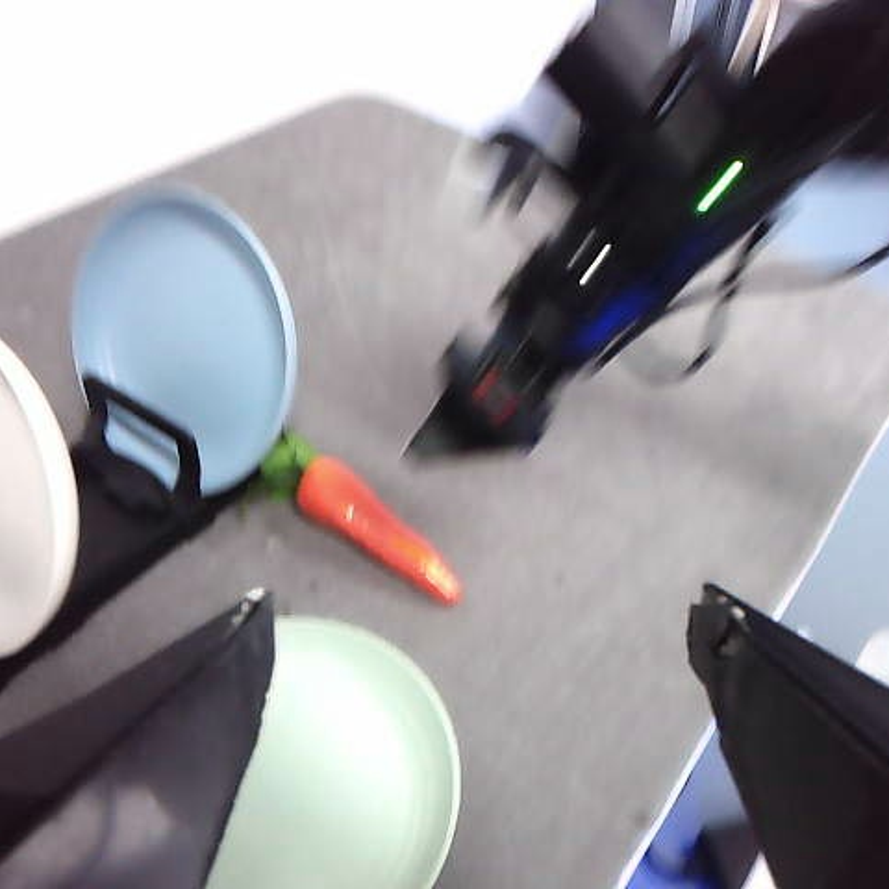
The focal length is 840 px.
Q1. How far is the green plate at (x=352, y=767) laterally from where the fingertips are?
A: 7 centimeters left
B: 7 centimeters right
A1. A

Q2. I need the distance from the fingertips to the carrot.
A: 87 centimeters
B: 23 centimeters
C: 45 centimeters
A2. C

Q3. how much further forward from the jaw tips to the green plate
A: 27 centimeters
B: 15 centimeters
A3. A

